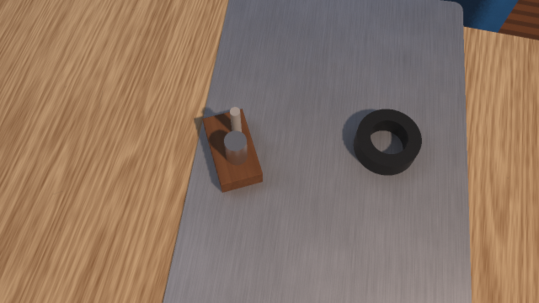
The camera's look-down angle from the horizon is 65°.
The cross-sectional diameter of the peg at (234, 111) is 0.008 m.
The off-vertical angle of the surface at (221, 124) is 90°.
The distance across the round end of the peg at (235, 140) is 0.018 m.
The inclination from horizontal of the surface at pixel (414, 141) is 0°.
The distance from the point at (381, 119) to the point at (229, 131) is 0.130 m.
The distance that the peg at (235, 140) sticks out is 0.027 m.
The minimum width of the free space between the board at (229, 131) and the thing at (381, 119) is 0.084 m.
